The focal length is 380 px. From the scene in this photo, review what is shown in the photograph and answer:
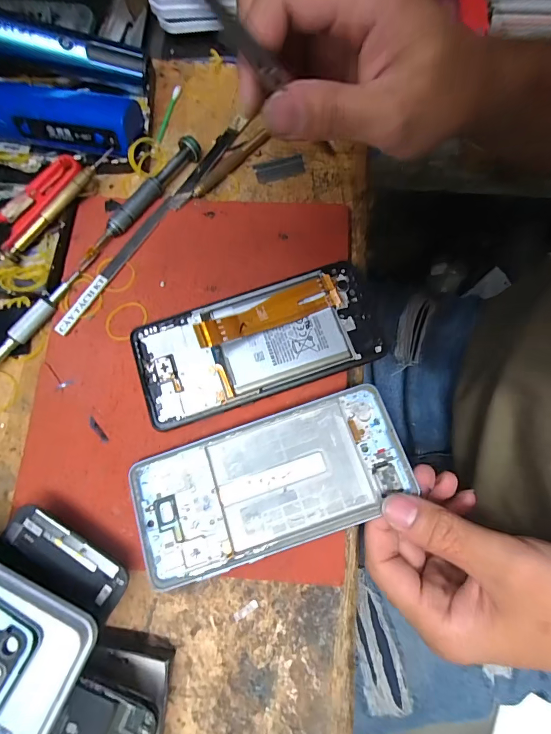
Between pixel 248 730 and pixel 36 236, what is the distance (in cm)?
33.6

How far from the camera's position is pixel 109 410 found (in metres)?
0.246

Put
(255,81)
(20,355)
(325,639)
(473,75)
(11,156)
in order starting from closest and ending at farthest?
(255,81)
(473,75)
(325,639)
(20,355)
(11,156)

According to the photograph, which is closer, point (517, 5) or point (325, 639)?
point (325, 639)

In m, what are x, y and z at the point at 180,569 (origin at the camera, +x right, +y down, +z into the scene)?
(-0.053, 0.114, 0.214)

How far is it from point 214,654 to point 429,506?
146mm

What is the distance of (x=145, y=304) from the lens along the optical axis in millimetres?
265

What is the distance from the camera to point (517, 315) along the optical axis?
12.81 inches

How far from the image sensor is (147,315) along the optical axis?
26.4cm

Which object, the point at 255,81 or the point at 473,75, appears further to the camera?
the point at 473,75

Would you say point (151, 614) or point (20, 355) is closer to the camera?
point (151, 614)

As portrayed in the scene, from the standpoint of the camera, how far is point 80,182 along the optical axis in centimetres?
26.9

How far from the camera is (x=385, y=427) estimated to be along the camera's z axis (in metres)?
0.226

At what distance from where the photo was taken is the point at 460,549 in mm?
186

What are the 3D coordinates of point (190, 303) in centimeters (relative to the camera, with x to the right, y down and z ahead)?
(-5.9, -4.4, 26.6)

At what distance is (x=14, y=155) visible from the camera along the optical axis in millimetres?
297

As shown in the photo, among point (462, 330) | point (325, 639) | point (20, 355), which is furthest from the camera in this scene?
point (462, 330)

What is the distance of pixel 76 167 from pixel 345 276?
20.7cm

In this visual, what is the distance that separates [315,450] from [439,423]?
21.6 centimetres

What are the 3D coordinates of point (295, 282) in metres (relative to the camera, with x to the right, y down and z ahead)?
(0.013, -0.058, 0.258)

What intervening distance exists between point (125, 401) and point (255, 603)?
14.6cm

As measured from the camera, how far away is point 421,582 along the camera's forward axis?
202 millimetres

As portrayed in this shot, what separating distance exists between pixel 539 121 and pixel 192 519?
0.321 m
